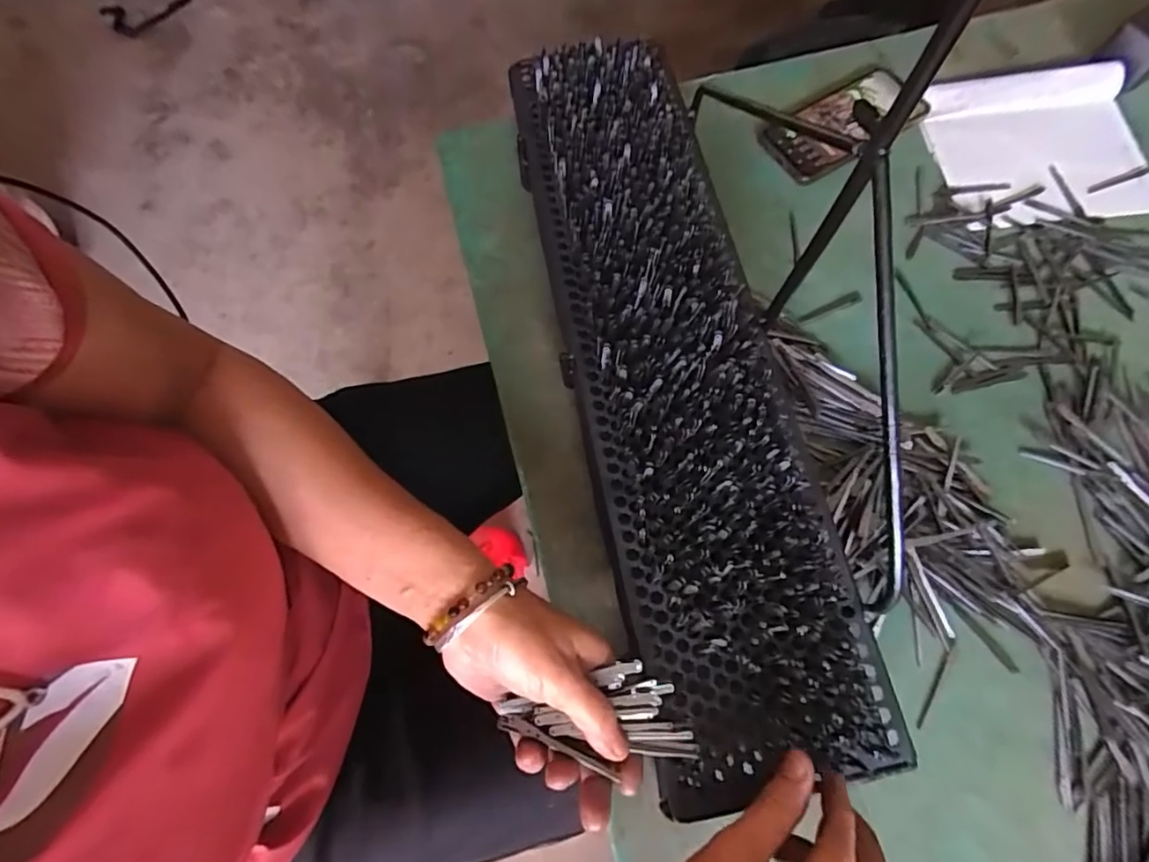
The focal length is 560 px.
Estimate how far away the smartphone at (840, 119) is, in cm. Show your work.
Opposite edges: (770, 156), (902, 81)
Physical size across the line of sight ≈ 14.9 cm
Size in pixels = √((902 − 770)² + (156 − 81)²) = 152 px
Distance from the camera = focal length × physical size ÷ size in pixels = 560 × 14.9 ÷ 152 = 54.9 cm
